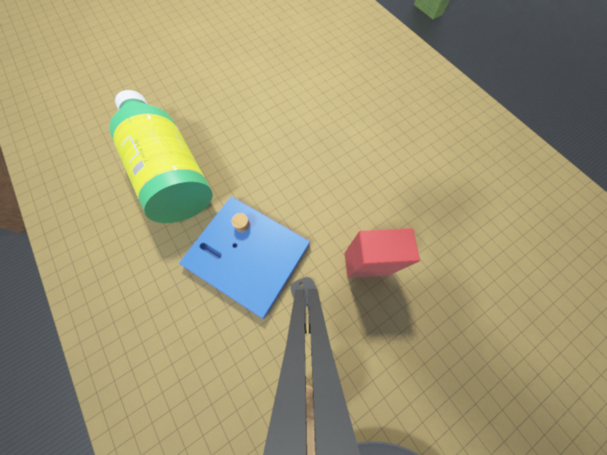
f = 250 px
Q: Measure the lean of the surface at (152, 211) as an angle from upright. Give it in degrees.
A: 0
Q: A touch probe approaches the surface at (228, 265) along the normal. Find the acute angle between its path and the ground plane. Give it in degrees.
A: 90
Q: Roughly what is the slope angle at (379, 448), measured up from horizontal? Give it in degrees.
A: 31
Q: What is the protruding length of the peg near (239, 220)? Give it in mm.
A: 13
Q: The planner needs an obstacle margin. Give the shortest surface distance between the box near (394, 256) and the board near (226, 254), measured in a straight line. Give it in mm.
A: 37
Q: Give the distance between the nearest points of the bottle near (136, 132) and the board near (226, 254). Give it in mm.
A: 14
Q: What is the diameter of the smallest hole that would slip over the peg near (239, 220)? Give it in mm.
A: 16
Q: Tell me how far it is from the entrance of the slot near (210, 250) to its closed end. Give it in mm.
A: 8
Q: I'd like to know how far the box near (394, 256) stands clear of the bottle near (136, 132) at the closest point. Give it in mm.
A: 145
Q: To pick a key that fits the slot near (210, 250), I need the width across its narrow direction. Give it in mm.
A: 7
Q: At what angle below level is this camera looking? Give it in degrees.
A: 70
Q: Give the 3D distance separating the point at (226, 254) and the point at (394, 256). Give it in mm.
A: 154
